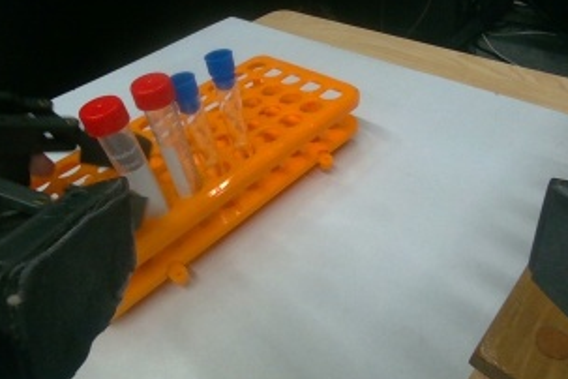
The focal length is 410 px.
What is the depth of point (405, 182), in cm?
30.2
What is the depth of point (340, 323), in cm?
22.7
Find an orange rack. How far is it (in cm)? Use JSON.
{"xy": [300, 104], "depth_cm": 31.3}
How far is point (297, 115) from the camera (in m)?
0.302
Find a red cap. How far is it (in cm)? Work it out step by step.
Location: (104, 117)
Edge pixels: (85, 125), (124, 106)
Size in pixels = sqrt((124 - 85)^2 + (125 - 106)^2) = 43 px
Actual size: about 1.9 cm
Distance = focal length * actual size / size in pixels = 410 * 1.9 / 43 = 18.1 cm
